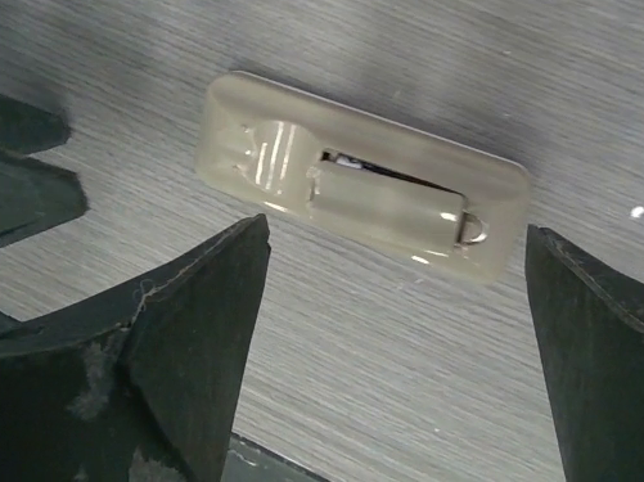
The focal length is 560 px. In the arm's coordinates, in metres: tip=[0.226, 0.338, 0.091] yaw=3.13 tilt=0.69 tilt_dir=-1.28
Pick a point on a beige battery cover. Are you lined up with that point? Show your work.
Beige battery cover: pixel (411, 193)
Where the gripper would land if lowered straight down: (432, 190)
Gap right in the image ≈ -0.007 m
Gap up in the image ≈ -0.002 m
Image right, in the arm's axes = (cos(yaw), sin(yaw)) = (cos(3.13), sin(3.13)) = (-1.000, 0.012)
Image up, in the arm's axes = (-sin(yaw), cos(yaw)) = (-0.012, -1.000)
Move = gap right × image right + gap up × image up = -0.007 × (-1.000, 0.012) + (-0.002) × (-0.012, -1.000) = (0.007, 0.002) m
Goal = tip + move = (0.226, 0.338) + (0.007, 0.002) = (0.233, 0.340) m
Distance to move = √(0.007² + 0.002²) = 0.007 m
Lined up (within 0.02 m)? 0.007 < 0.02, so yes
